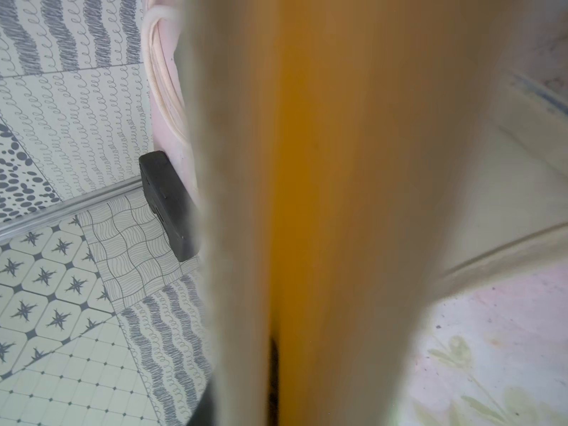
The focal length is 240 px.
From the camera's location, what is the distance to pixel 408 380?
0.823ft

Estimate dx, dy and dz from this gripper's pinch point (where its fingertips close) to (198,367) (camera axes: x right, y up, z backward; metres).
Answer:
(-0.224, -0.342, -0.535)

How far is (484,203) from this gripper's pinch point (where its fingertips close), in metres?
0.131

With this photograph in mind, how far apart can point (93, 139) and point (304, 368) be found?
69.5cm

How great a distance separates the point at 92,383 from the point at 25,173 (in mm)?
490

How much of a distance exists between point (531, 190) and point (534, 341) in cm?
9.5

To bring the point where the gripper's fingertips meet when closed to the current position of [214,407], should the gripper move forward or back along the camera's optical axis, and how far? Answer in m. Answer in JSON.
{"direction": "back", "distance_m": 0.033}

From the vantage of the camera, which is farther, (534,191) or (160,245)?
(160,245)

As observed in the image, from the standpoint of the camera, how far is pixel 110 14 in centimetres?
37.5

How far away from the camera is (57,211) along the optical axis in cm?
62.0

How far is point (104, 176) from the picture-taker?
0.654 m

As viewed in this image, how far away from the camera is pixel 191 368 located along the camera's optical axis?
623mm

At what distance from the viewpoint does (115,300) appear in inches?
24.03

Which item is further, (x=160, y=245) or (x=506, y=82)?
(x=160, y=245)

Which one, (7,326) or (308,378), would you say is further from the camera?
(7,326)

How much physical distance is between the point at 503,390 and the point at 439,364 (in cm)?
3.9

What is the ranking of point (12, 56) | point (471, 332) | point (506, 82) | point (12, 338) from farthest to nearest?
point (12, 338) → point (12, 56) → point (471, 332) → point (506, 82)

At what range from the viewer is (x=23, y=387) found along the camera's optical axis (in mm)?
475

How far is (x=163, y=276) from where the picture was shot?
0.683 metres

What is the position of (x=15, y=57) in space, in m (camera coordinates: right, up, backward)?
(-0.434, 0.234, -0.334)

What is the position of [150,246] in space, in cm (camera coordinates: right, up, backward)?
(-41.9, -9.6, -70.3)

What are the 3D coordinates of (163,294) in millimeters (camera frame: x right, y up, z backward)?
(-354, -222, -664)

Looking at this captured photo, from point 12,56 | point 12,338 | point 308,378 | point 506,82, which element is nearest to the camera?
point 308,378

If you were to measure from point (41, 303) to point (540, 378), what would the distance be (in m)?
0.864

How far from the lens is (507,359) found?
6.90 inches

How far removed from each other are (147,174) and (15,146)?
0.848ft

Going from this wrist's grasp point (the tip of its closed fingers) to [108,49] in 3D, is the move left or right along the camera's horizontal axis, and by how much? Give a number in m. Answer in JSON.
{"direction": "left", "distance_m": 0.324}
